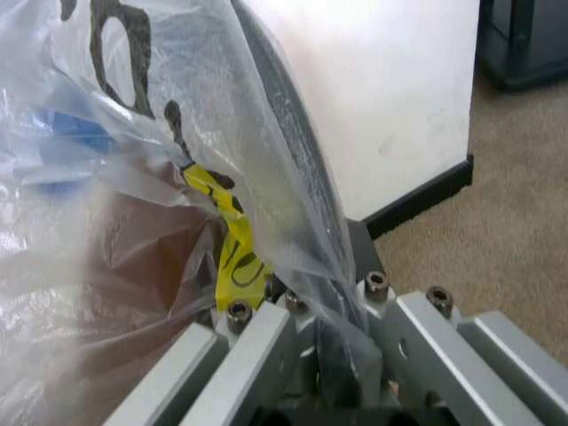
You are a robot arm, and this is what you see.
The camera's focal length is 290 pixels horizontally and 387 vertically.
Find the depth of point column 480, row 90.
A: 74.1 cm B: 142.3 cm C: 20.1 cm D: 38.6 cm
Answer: A
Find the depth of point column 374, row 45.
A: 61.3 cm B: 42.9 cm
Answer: B
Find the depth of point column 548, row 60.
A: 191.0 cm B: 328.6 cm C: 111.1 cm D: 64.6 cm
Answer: D
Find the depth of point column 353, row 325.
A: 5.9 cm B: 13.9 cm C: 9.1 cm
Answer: C
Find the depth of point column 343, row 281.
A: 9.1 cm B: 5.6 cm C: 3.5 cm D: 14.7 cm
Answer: A
